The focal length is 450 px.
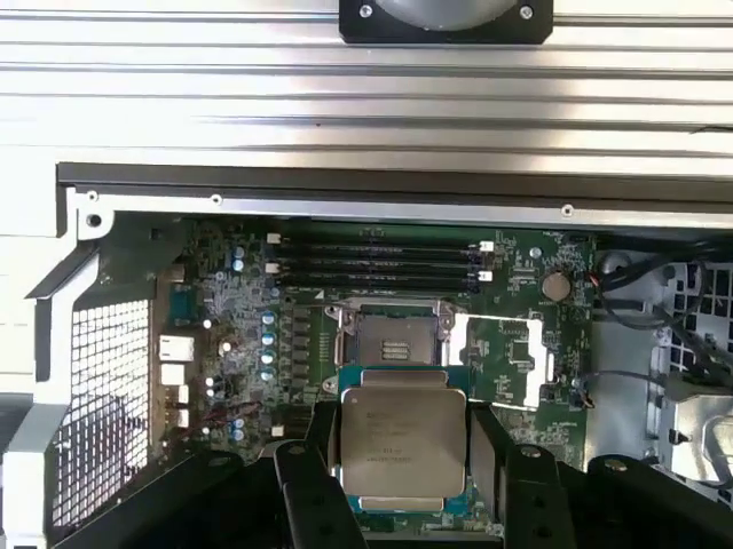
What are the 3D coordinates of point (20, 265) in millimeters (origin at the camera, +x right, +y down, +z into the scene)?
(-143, -6, 184)

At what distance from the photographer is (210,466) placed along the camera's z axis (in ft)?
0.336

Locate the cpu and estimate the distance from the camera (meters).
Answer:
[402, 445], 0.156 meters

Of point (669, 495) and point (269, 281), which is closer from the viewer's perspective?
point (669, 495)

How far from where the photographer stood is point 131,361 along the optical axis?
27.6 centimetres

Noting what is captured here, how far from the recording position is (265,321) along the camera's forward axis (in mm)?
325

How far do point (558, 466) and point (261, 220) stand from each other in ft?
0.858

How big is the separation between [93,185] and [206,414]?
0.670ft

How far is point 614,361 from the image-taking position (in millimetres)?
344

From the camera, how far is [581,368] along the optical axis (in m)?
0.330

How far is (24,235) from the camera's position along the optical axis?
181 mm

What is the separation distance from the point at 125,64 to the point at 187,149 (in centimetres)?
4.2

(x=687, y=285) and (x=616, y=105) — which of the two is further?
(x=687, y=285)

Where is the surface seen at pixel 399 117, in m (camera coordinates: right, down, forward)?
(0.012, -0.064, 0.177)

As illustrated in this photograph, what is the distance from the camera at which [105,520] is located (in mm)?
83

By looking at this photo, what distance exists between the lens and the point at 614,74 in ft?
0.581

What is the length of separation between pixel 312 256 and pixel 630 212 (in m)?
0.207

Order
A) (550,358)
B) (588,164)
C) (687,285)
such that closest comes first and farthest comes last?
(588,164)
(550,358)
(687,285)
